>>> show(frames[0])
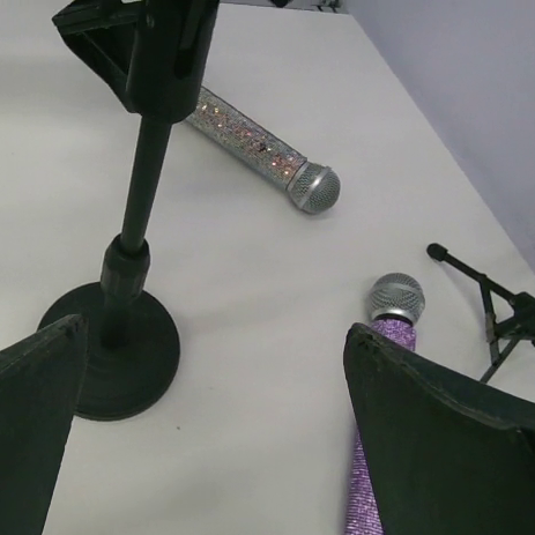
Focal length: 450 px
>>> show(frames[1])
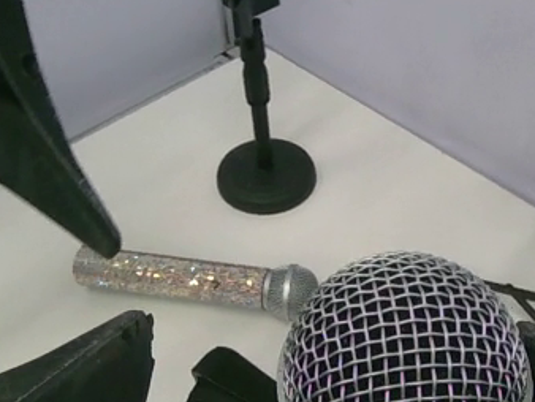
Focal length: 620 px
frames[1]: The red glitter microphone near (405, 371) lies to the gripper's right.
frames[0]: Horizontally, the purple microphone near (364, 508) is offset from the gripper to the right.
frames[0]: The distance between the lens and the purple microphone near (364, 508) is 0.318m.
